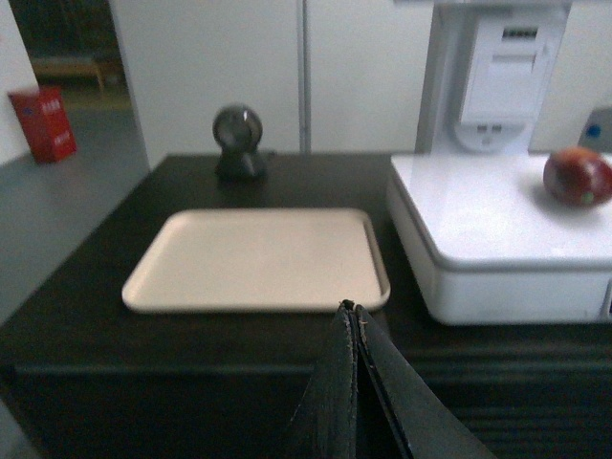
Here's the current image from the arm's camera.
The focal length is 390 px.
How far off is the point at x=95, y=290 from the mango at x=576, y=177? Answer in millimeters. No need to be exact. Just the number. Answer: 554
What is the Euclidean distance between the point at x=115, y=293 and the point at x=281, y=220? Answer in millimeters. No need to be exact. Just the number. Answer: 248
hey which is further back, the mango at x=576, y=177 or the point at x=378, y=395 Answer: mango at x=576, y=177
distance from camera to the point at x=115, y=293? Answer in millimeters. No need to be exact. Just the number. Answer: 454
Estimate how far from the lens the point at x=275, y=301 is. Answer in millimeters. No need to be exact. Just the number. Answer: 431
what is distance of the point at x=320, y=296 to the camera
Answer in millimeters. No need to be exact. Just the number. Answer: 436
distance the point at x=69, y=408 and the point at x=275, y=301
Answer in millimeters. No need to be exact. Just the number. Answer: 235
